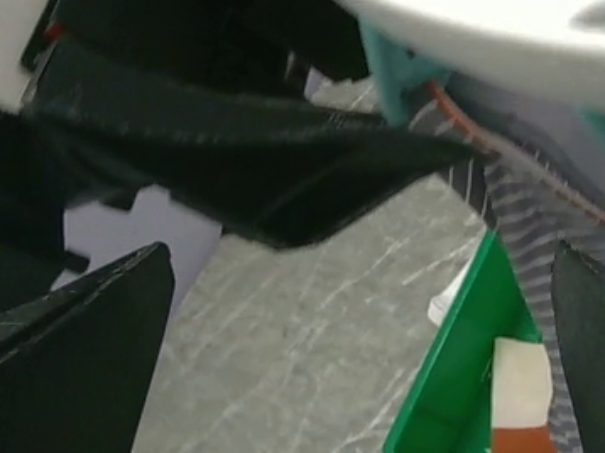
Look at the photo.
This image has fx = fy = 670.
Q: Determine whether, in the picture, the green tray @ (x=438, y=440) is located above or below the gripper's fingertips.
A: below
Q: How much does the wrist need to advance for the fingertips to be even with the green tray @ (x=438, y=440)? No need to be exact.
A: 9 cm
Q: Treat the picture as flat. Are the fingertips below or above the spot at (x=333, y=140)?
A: below
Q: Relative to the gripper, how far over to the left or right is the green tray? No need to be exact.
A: 5 cm right
